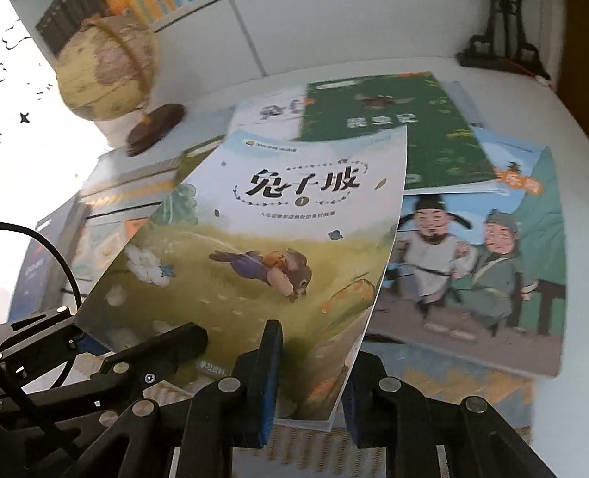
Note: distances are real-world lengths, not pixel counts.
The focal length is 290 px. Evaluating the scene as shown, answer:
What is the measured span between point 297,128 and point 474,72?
273mm

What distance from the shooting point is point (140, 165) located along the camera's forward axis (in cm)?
40.0

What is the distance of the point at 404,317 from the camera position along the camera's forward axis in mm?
153

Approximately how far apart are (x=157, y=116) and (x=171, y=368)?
1.585 feet

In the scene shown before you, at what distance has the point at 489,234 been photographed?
6.32 inches

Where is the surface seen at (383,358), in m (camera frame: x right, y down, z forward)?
(0.052, 0.070, 0.151)

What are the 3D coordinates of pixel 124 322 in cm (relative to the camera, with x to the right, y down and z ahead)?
(-9.0, 4.2, 12.7)

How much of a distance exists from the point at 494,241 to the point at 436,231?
43 millimetres

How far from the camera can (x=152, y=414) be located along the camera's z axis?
0.195 feet

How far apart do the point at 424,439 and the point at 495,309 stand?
12.3cm

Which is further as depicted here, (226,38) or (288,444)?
(226,38)

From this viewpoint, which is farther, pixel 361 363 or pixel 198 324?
pixel 198 324

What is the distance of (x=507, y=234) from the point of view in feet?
0.512

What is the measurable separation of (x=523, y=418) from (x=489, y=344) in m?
0.055

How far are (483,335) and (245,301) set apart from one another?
0.448 ft

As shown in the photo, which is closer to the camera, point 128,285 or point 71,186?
point 128,285

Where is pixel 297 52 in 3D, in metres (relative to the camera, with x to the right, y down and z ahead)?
(0.003, -0.305, 0.393)

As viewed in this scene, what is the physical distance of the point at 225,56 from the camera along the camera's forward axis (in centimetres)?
41.7

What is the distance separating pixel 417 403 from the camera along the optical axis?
0.211 feet

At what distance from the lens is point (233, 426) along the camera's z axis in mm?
63

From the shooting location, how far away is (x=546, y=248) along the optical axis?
0.458 ft

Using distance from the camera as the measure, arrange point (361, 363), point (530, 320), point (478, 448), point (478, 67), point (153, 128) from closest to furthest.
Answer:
point (478, 448) → point (361, 363) → point (530, 320) → point (478, 67) → point (153, 128)

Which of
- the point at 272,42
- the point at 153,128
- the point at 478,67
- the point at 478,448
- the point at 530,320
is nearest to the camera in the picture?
the point at 478,448
